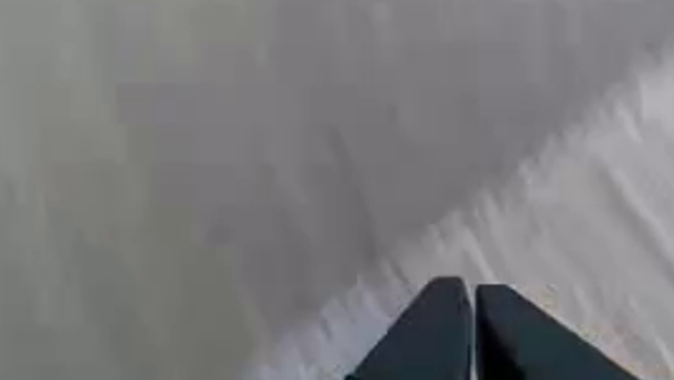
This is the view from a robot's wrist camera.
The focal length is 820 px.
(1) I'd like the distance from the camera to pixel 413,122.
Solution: The estimated depth of pixel 413,122 from the camera is 6.5 inches.
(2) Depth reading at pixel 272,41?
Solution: From the viewpoint of this photo, pixel 272,41 is 6.5 inches away.
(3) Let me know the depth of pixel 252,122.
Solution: The z-distance from the camera to pixel 252,122 is 6.6 inches.
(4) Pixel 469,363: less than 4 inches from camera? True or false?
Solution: true
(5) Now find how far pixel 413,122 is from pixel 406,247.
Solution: Pixel 406,247 and pixel 413,122 sit about 1.0 inches from each other.
